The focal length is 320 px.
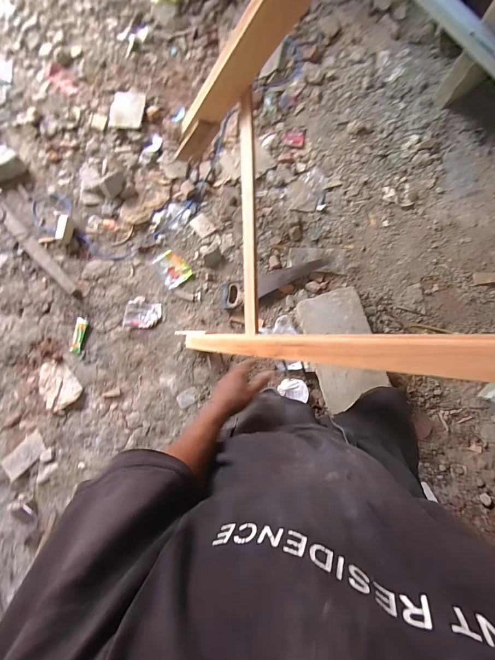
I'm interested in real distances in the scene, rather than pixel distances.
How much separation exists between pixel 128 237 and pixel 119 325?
413 millimetres

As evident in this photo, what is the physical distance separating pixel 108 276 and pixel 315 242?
37.04 inches

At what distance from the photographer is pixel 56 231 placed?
57.13 inches

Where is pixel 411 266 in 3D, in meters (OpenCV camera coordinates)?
(0.690, -0.268, 1.331)

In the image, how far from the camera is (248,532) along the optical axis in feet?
0.700

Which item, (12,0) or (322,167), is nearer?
(322,167)

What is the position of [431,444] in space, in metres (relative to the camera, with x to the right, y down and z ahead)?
(0.711, 0.441, 1.217)

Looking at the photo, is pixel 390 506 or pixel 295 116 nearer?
pixel 390 506

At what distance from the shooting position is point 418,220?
1.362 meters

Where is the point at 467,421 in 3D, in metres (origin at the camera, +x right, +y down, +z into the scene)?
(0.857, 0.357, 1.231)

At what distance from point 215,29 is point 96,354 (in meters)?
1.650

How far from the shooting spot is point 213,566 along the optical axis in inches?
7.60

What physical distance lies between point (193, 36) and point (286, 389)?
173.8cm

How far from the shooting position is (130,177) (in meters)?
1.481

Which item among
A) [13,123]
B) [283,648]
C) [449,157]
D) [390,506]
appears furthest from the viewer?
[13,123]

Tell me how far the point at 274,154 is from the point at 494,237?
3.296 feet

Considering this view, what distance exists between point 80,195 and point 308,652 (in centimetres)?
174.4

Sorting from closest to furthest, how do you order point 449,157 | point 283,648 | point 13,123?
point 283,648
point 449,157
point 13,123

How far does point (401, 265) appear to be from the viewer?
1336mm

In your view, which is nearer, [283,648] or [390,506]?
[283,648]

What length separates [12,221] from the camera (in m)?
1.414

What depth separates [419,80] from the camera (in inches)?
54.81

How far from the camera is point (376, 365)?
0.514 metres
